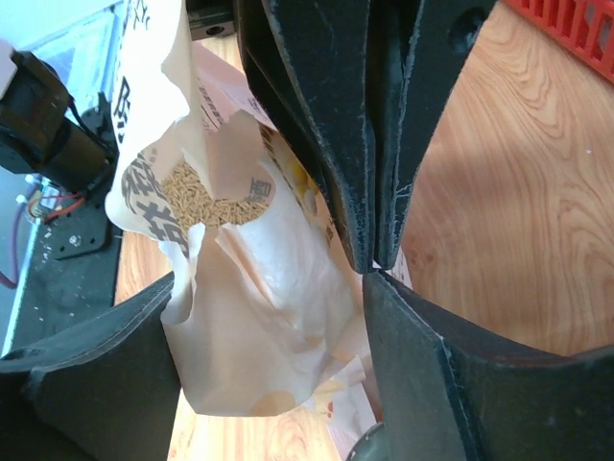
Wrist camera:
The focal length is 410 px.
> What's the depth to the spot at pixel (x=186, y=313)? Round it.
I'd estimate 12 cm.
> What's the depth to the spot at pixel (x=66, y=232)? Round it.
I'd estimate 42 cm.
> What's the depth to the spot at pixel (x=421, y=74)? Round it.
I'd estimate 9 cm.
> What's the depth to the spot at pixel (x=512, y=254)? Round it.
I'd estimate 28 cm.
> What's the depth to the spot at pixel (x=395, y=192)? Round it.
I'd estimate 11 cm.
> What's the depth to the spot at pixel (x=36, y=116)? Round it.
I'd estimate 34 cm.
